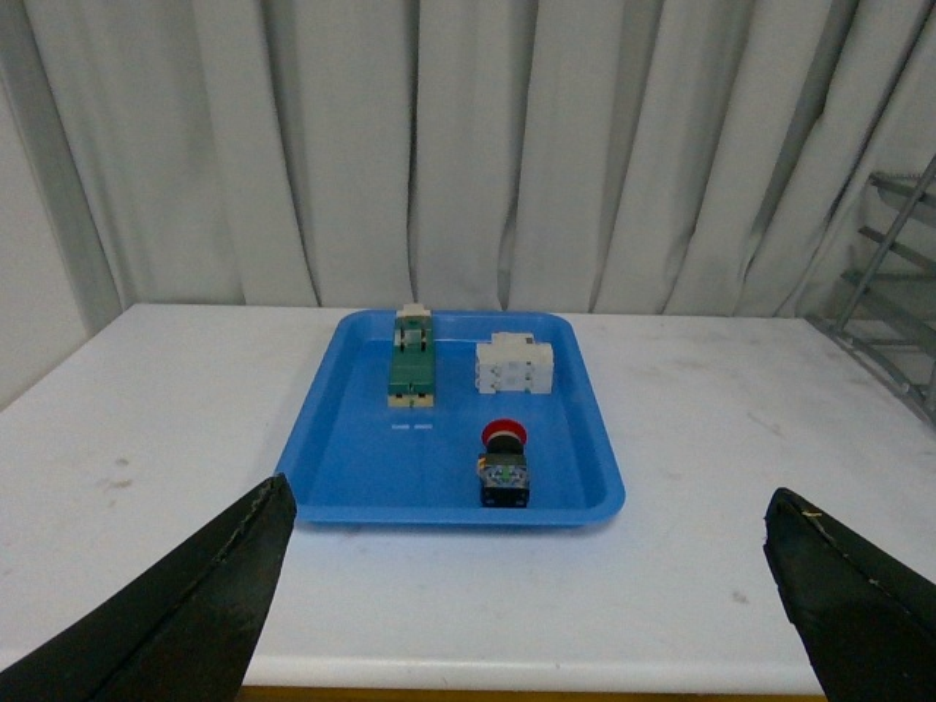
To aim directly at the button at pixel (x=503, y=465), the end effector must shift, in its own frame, down.
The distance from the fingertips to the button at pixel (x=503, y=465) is 35cm.
